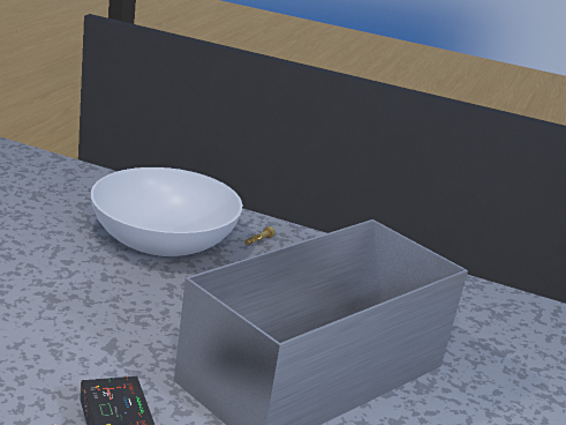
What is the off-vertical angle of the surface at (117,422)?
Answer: Approximately 90 deg.
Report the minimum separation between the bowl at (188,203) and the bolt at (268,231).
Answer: Approximately 0.028 m.
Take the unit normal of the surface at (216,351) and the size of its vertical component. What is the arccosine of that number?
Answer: Approximately 90 deg.
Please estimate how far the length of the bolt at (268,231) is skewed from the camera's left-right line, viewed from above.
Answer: Approximately 53 deg.
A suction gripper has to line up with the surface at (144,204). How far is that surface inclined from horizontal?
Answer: Approximately 39 deg.
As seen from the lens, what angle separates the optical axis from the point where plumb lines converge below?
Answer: Approximately 65 deg.
